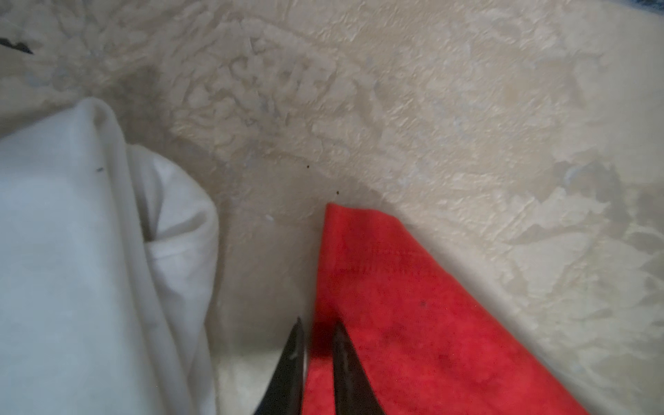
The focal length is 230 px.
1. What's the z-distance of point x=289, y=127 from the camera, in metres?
0.099 m.
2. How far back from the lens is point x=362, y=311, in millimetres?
98 mm.
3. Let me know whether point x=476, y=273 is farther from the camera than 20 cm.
No.
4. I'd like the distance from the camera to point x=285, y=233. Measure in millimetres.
98 mm.
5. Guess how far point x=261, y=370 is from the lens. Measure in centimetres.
9.7 cm.
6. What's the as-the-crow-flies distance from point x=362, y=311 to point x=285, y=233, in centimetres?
4.5 cm.
